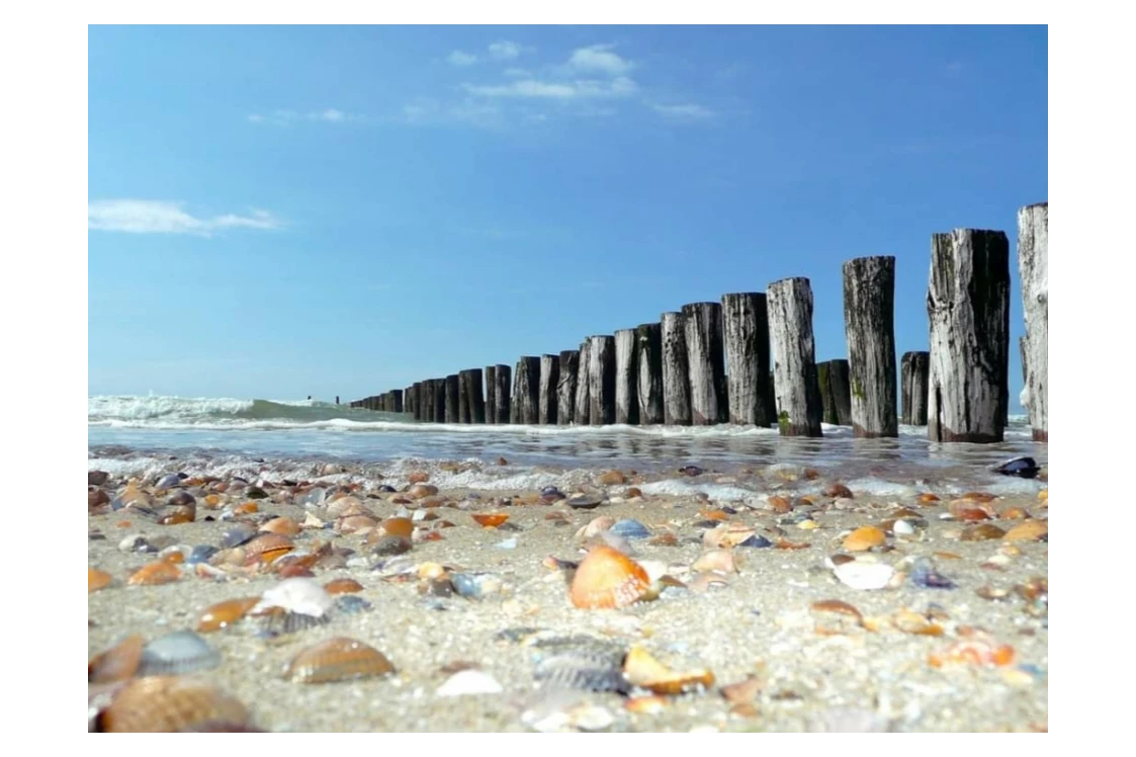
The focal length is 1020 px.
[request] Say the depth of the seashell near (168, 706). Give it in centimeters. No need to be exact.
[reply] 26 cm
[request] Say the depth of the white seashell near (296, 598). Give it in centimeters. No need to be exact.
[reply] 35 cm
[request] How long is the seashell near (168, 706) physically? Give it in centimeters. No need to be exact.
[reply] 4 cm
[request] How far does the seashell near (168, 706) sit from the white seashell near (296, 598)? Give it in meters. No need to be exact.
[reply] 0.09 m
